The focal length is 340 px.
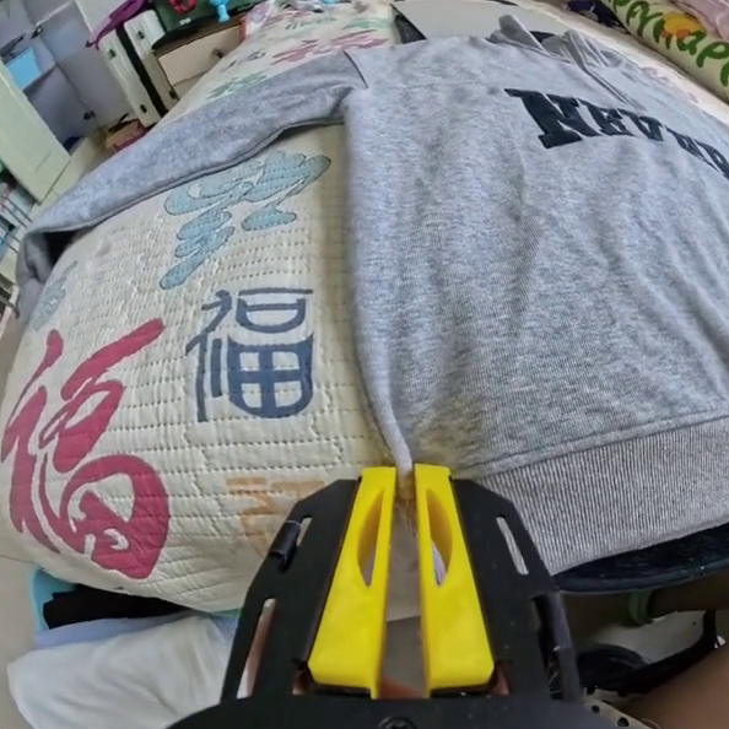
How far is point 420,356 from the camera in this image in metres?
0.215

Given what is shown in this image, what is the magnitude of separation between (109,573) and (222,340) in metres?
0.234

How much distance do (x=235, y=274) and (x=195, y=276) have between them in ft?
0.142

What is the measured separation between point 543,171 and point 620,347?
0.634 feet

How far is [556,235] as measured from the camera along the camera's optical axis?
241 millimetres

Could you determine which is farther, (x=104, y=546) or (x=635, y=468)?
(x=104, y=546)

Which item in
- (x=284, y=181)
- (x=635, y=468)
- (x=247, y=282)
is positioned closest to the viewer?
(x=635, y=468)

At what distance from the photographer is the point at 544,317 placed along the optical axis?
210 millimetres

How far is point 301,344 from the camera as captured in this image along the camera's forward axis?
0.241 m

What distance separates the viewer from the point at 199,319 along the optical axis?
26.5 centimetres

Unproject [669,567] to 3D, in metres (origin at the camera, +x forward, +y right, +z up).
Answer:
(0.154, 0.222, -0.131)

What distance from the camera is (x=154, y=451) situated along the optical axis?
0.226 metres

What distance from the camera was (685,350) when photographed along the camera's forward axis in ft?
0.595

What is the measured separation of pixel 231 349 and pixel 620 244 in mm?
309

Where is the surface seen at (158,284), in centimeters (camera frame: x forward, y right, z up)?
(30.3, -19.2, 8.5)

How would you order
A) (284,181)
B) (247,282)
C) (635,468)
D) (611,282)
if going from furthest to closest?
(284,181)
(247,282)
(611,282)
(635,468)

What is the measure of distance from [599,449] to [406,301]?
15.4cm

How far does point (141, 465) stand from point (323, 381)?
153mm

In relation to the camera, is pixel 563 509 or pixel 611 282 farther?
pixel 611 282

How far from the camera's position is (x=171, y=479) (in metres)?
0.221

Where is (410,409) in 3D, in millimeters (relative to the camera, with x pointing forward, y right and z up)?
(206, 28, -26)

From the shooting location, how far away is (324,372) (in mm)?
228
